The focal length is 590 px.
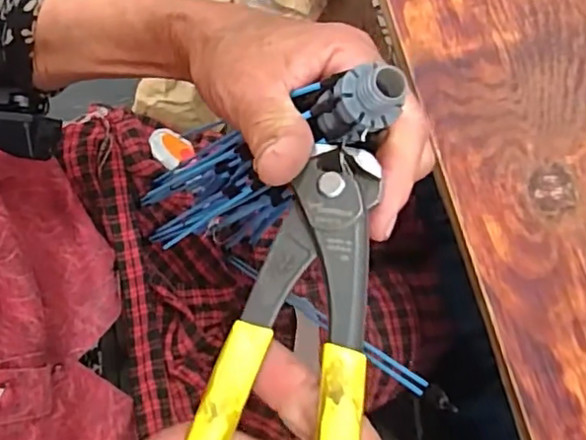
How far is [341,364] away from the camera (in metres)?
0.195

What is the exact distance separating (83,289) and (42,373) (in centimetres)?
13.2

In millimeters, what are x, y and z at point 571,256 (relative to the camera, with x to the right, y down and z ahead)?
(157, 19, 367)

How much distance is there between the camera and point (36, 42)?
0.309 metres

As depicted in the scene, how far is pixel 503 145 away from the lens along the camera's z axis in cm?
37.2

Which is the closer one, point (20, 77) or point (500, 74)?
point (20, 77)

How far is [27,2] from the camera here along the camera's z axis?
302 mm

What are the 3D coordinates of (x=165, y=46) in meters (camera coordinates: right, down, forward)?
(-0.065, -0.088, 0.288)

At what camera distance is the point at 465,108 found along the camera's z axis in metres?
0.372

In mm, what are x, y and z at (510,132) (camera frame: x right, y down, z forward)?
(130, -54, 374)

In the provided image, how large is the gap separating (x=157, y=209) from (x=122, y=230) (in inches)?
2.22

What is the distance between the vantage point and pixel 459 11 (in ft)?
1.248

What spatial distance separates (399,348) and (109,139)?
1.042ft

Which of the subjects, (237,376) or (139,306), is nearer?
(237,376)

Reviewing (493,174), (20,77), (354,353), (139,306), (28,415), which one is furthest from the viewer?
(139,306)

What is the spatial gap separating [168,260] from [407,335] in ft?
0.751

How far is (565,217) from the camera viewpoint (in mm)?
370

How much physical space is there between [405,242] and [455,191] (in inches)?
10.22

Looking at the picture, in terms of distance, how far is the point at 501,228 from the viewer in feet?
1.193

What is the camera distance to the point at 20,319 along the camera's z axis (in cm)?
32.3

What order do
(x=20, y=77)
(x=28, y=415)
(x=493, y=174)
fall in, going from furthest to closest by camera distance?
(x=493, y=174)
(x=20, y=77)
(x=28, y=415)

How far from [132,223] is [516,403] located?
0.973 ft

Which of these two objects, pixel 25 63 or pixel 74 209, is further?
pixel 74 209
